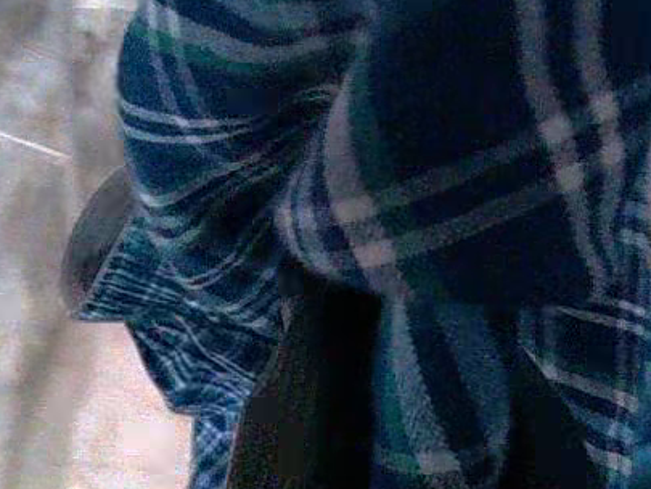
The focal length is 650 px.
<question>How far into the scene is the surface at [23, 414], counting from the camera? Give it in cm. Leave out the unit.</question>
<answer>80.4</answer>
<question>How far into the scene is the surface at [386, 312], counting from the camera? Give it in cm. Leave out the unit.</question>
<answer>6.2</answer>
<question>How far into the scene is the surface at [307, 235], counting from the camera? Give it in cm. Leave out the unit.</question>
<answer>6.4</answer>
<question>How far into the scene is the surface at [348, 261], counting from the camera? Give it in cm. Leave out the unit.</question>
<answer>6.2</answer>
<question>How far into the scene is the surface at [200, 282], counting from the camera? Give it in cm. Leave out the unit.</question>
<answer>11.2</answer>
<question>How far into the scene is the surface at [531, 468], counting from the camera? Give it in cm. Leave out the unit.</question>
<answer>6.0</answer>
